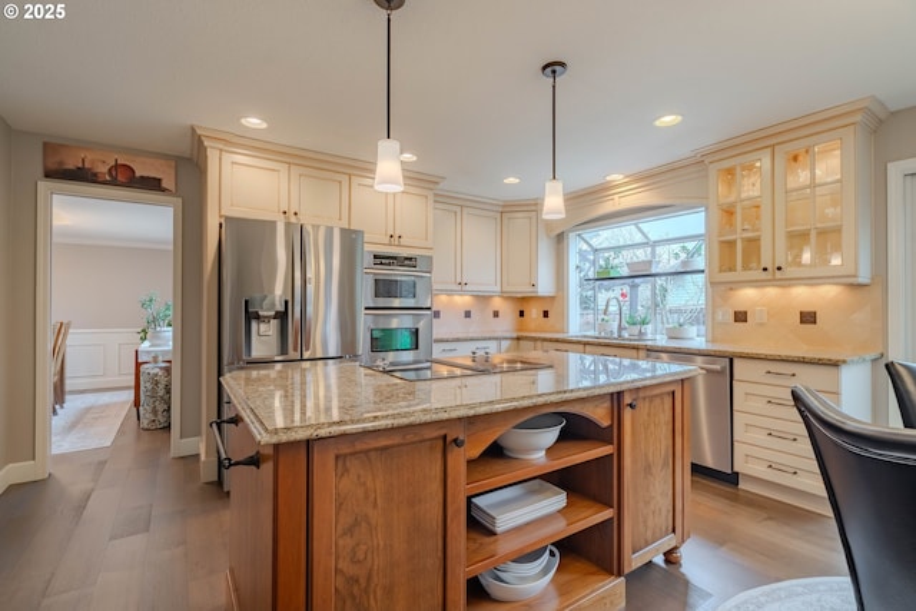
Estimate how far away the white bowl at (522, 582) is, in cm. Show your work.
Edge pixels: (483, 590), (560, 558)
True span ≈ 29.0 cm
Span in pixels = √((560 - 483)² + (590 - 558)²) = 83 px
Focal length ≈ 430 px
Depth = focal length · true span / span in pixels = 430 · 29.0 / 83 = 150.2 cm
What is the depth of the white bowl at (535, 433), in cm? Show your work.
Edge pixels: (503, 453), (565, 419)
True span ≈ 25.3 cm
Span in pixels = √((565 - 503)² + (453 - 419)²) = 71 px
Depth = focal length · true span / span in pixels = 430 · 25.3 / 71 = 153.2 cm
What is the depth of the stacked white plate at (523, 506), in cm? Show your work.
Edge pixels: (474, 519), (565, 491)
True span ≈ 35.7 cm
Span in pixels = √((565 - 474)² + (519 - 491)²) = 95 px
Depth = focal length · true span / span in pixels = 430 · 35.7 / 95 = 161.6 cm
